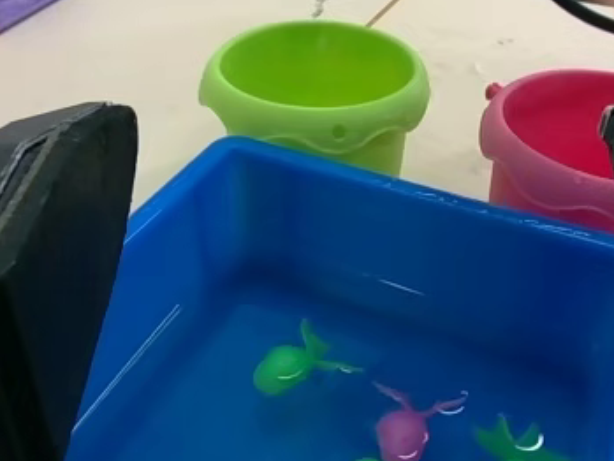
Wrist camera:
The point at <449, 48> has a depth from the camera of 55.9 cm.
The point at <365, 58> has a depth from the camera of 36.6 cm.
The point at <238, 117> has a depth from the camera of 30.8 cm.
The point at <87, 176> has a depth from the camera of 7.8 cm.
The point at <380, 178> has a depth from the camera of 28.1 cm.
The point at <9, 329> has a depth from the camera of 6.3 cm.
